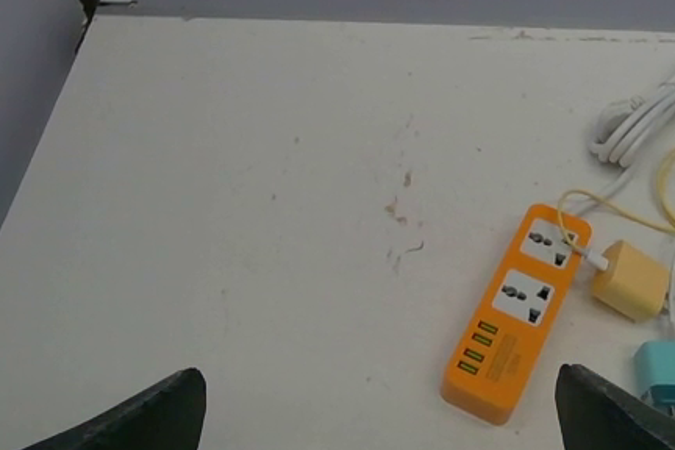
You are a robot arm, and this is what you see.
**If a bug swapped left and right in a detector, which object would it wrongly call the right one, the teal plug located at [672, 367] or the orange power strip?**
the orange power strip

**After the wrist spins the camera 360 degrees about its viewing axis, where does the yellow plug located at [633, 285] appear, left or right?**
right

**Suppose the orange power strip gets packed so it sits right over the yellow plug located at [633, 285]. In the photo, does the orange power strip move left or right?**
right

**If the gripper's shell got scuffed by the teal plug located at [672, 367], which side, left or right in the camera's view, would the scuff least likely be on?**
left

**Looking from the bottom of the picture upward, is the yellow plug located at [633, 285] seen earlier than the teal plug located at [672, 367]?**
no

